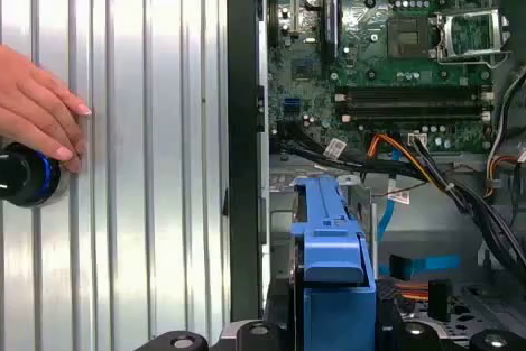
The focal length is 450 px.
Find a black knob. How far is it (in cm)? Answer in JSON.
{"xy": [21, 174], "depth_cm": 41.6}
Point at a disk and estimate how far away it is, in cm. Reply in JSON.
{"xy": [330, 248], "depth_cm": 13.7}
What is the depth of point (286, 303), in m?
0.136
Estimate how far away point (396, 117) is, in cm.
44.6
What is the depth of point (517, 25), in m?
0.418
